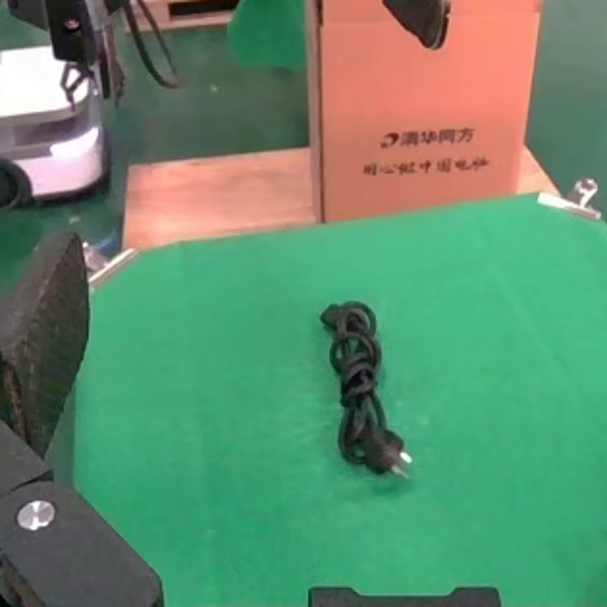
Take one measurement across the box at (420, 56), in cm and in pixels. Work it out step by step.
True size ≈ 43.9 cm
Opposite edges: (308, 59), (534, 53)
Apparent size = √((534 − 308)² + (59 − 53)²) = 226 px
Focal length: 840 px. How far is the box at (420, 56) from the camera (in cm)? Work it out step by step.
Depth = focal length × true size / apparent size = 840 × 43.9 / 226 = 163.2 cm
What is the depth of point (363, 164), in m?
1.752
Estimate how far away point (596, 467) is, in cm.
68.9
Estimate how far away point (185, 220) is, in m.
2.244
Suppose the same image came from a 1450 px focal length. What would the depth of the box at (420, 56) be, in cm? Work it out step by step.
Depth = focal length × true size / apparent size = 1450 × 43.9 / 226 = 281.7 cm
